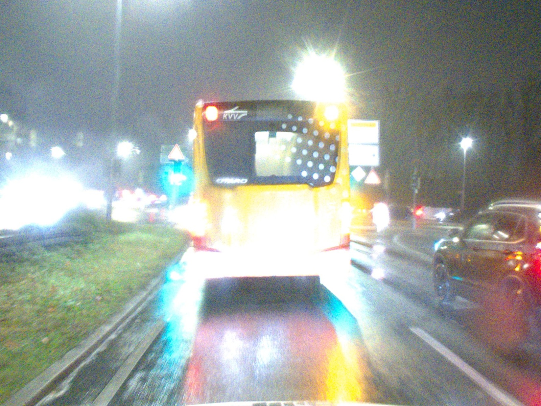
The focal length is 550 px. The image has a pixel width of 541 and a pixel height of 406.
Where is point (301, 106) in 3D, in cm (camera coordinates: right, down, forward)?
(46, -138, 817)

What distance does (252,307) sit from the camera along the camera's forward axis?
26.4 ft

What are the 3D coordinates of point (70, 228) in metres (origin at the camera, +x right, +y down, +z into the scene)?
(-4.30, 0.52, 11.70)

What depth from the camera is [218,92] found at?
8018mm

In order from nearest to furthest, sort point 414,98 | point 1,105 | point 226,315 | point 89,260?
point 226,315, point 89,260, point 414,98, point 1,105

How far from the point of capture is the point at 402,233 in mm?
25331

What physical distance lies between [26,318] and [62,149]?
3940 mm

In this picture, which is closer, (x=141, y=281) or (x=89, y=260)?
(x=141, y=281)

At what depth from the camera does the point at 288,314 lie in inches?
308

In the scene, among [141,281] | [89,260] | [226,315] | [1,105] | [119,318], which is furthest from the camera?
[1,105]

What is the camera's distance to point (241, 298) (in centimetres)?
857

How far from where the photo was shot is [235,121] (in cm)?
808

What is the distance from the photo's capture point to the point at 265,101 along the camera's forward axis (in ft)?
26.7

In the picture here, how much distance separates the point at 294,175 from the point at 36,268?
15.0 feet

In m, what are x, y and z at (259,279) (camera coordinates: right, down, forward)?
(-0.16, 1.08, 8.05)

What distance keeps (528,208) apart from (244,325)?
161 inches

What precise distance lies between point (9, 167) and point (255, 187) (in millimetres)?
3659

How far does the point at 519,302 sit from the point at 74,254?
28.3ft

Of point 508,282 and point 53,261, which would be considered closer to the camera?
point 508,282

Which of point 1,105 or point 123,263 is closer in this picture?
point 123,263

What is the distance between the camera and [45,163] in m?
8.10

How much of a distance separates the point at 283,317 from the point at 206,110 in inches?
122

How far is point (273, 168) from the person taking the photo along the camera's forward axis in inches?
319
